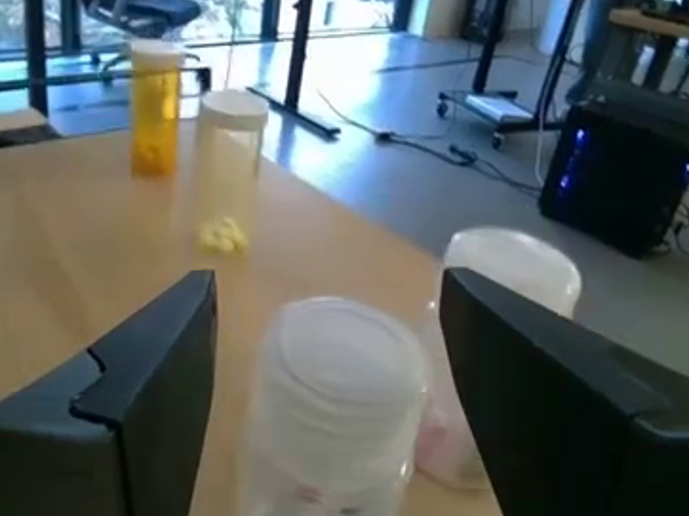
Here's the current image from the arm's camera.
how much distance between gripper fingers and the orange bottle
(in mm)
Around 197 millimeters
